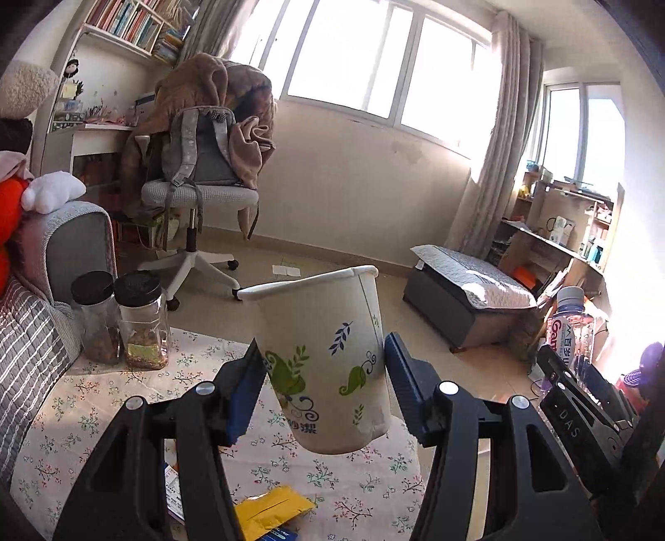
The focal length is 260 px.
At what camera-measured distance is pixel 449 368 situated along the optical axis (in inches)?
39.34

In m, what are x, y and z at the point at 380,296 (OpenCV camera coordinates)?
(0.315, 0.128, 1.521)

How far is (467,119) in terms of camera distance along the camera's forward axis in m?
1.47

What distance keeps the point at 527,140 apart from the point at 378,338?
221.1cm

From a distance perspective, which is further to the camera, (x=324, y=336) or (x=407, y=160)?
(x=407, y=160)

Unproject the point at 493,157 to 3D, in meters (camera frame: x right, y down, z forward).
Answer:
(1.106, -0.791, 1.317)

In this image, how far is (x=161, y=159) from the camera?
868mm

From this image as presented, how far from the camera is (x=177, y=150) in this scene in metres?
0.82

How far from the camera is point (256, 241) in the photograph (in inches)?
69.29

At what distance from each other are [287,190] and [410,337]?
120.6 cm

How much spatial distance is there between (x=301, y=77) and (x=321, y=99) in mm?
217

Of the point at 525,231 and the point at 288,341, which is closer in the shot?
the point at 288,341

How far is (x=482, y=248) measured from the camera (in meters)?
1.62

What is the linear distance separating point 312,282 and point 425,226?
6.246 feet

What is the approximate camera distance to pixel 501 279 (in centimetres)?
117.7

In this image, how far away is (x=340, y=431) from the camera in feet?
0.30

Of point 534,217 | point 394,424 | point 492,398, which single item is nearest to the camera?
point 394,424

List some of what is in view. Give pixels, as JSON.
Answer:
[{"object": "floral tablecloth", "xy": [104, 400]}, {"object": "yellow packet", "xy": [272, 512]}]
